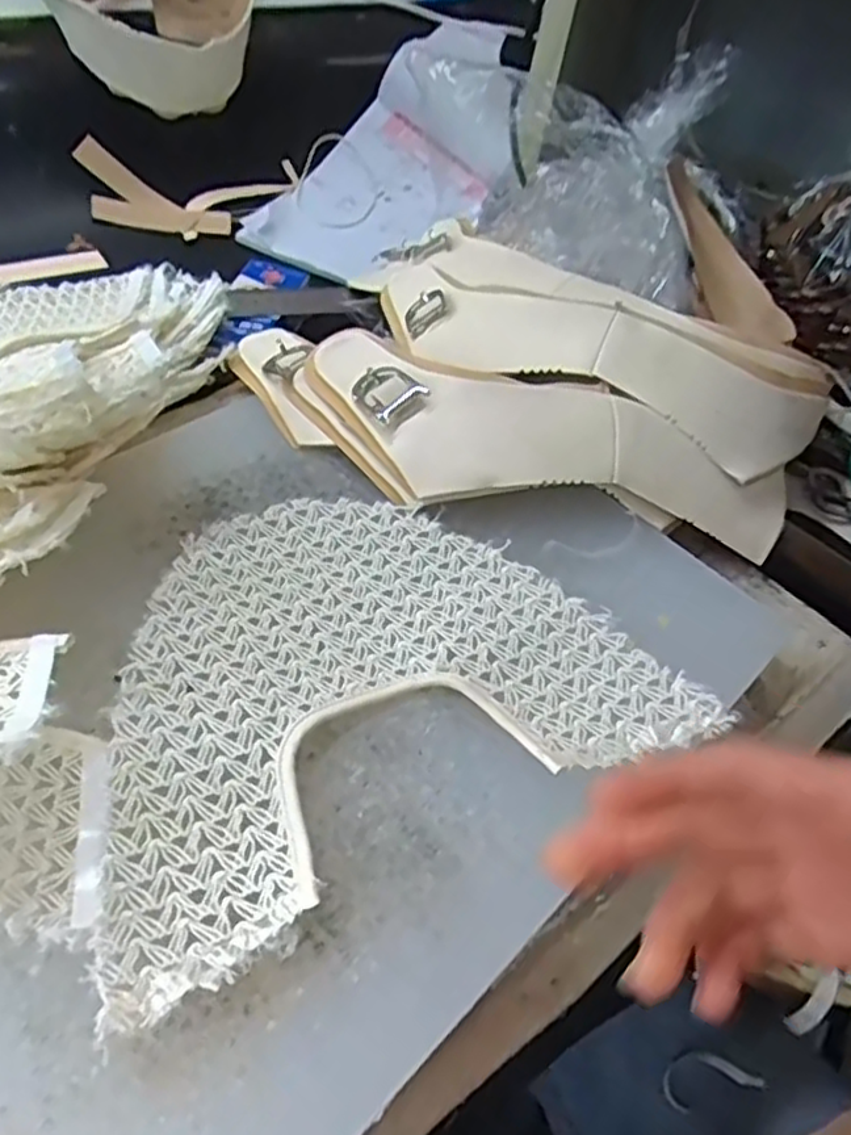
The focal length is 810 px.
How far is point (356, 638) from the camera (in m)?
0.286
